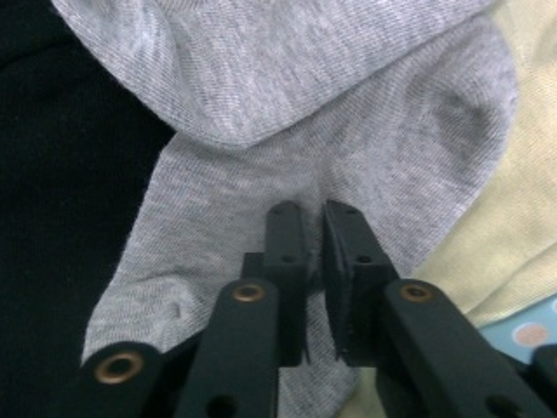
depth at the surface at [303, 107] (inches) = 3.6
the surface at [449, 150] camera distance (inches) = 4.2
range to the surface at [550, 223] (inches) = 4.0
est. distance the surface at [301, 75] to the surface at [303, 107] (inches) = 0.4
the surface at [51, 331] z-depth (inches) = 4.1
